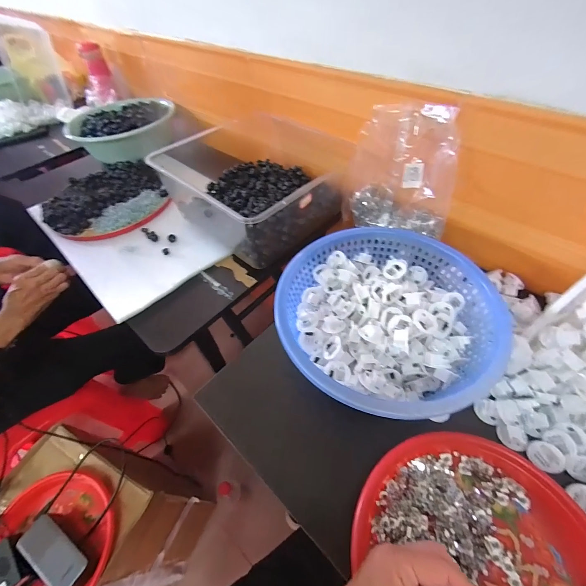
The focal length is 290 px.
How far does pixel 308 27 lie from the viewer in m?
1.75

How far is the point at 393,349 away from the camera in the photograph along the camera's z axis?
36.1 centimetres

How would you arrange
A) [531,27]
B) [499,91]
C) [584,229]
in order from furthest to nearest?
[499,91] → [531,27] → [584,229]

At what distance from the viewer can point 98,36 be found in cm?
108.2

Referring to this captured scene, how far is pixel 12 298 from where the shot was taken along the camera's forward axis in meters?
0.57

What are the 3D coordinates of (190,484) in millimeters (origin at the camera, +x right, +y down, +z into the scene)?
(-311, 583, 883)

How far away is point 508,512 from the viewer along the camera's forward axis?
31.4cm

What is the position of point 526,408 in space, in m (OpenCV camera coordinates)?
(0.294, 0.145, 0.365)

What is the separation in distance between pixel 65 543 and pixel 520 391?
75.6cm

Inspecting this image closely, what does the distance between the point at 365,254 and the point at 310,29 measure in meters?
2.00

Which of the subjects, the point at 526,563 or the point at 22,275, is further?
the point at 22,275

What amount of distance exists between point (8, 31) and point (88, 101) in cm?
39.1

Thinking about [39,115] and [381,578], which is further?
[39,115]

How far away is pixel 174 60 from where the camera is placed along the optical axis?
858 mm

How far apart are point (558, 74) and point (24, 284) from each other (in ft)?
3.52

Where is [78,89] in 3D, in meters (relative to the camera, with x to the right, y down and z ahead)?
(-0.879, -0.833, 1.188)

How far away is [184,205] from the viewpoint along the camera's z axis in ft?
2.08

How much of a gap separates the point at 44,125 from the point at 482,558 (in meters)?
1.56

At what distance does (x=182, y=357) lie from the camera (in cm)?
124.8

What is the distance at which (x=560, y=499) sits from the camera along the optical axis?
30.3cm

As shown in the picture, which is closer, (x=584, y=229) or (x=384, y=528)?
(x=384, y=528)

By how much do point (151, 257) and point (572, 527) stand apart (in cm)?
70.5

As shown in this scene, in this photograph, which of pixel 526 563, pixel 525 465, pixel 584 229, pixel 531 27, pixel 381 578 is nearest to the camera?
pixel 381 578
